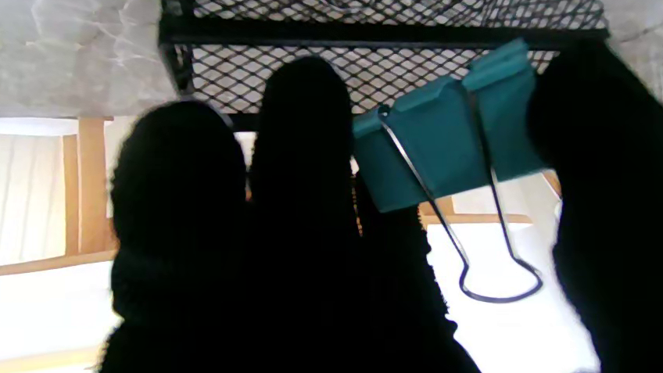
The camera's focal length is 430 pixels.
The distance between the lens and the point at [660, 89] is 0.37m.
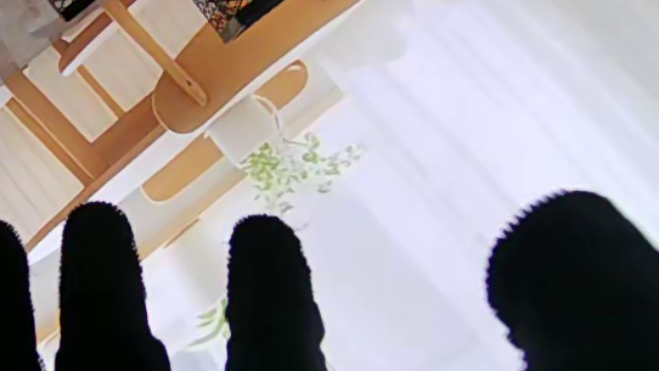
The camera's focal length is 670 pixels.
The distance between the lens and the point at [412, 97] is 0.49m.
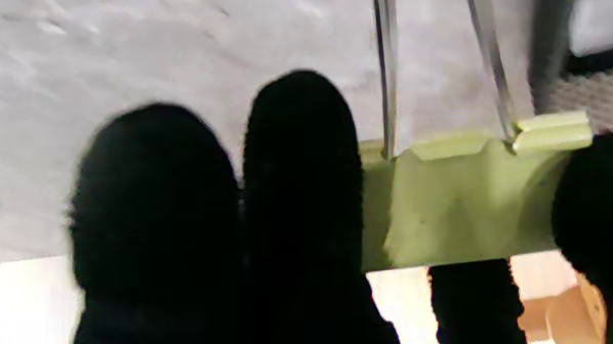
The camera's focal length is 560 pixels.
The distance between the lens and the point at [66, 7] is 0.19m.
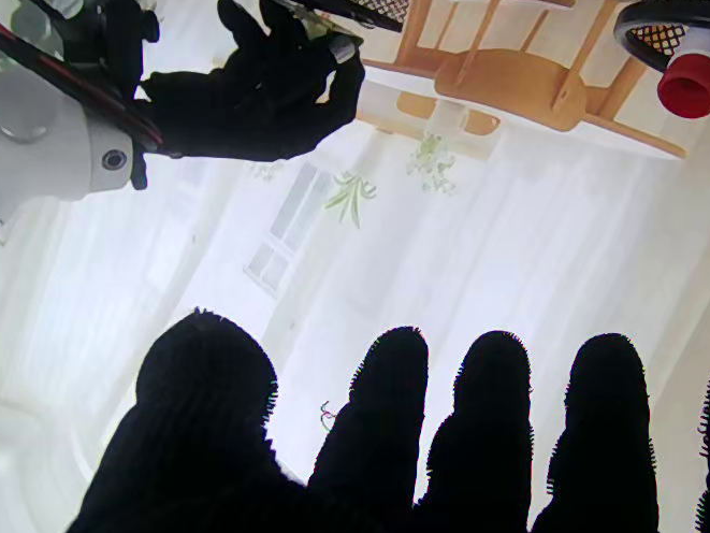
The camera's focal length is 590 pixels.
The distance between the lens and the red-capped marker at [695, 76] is 0.12m.
